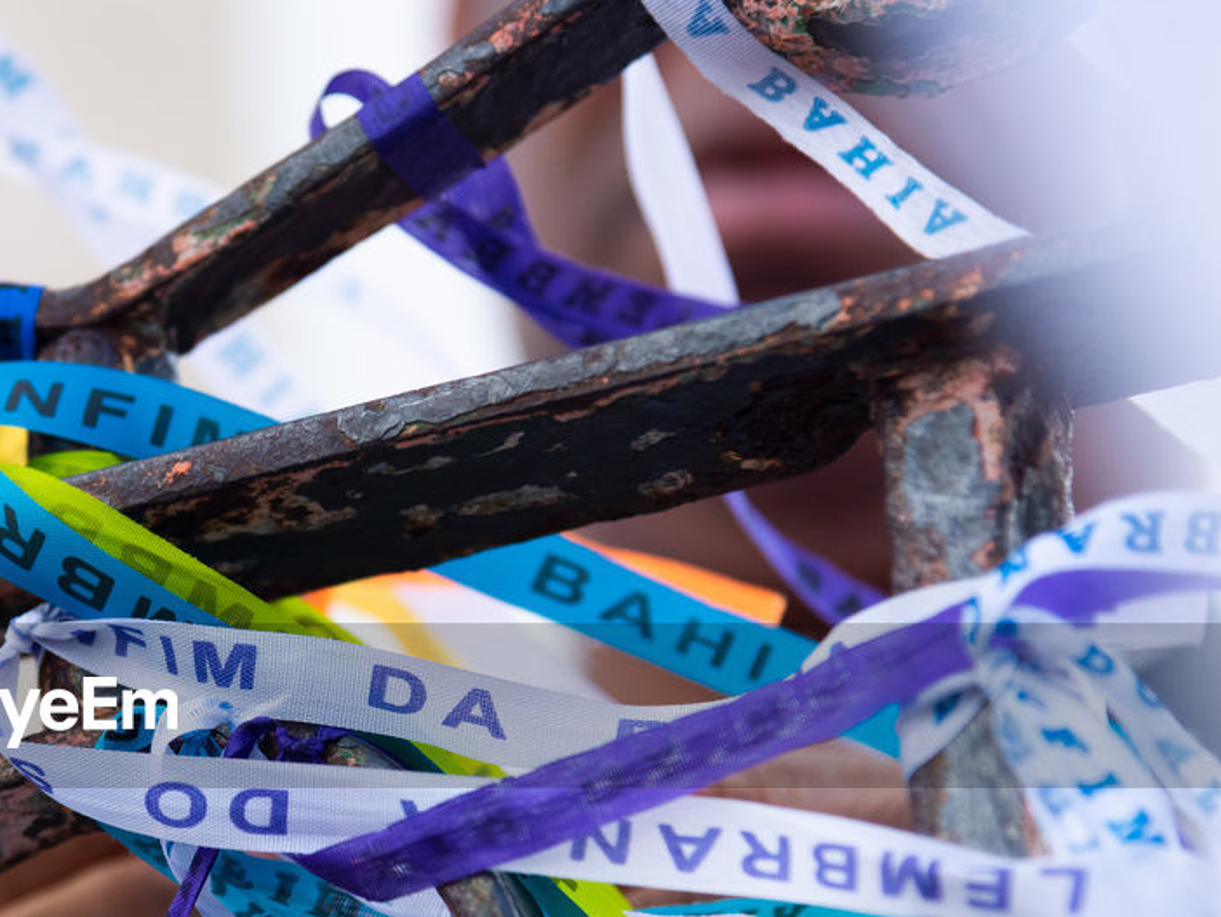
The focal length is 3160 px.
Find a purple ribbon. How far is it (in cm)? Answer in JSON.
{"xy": [644, 769], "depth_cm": 38.9}
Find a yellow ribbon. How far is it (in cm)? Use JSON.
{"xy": [308, 618], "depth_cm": 44.1}
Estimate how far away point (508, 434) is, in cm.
40.4
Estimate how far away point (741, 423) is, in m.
0.404
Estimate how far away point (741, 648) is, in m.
0.462
